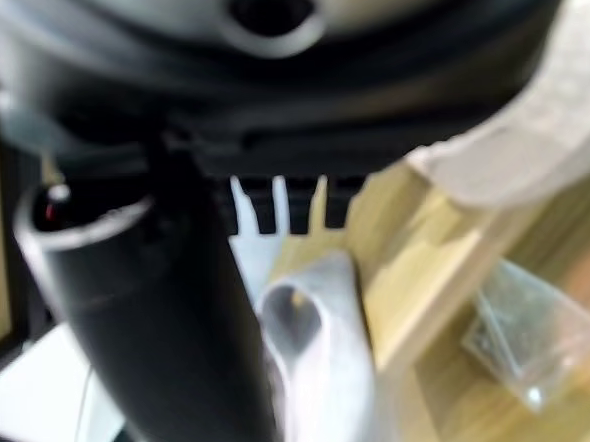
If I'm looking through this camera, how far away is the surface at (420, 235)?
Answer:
About 19.7 cm
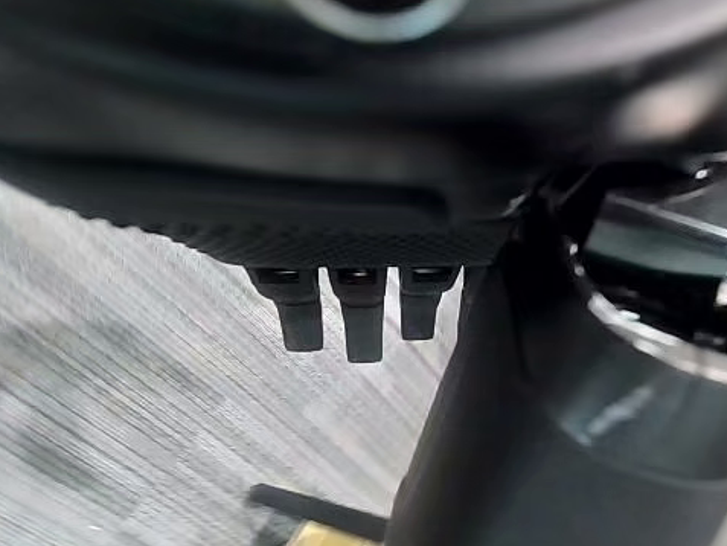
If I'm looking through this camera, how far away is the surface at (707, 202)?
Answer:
About 5.7 cm
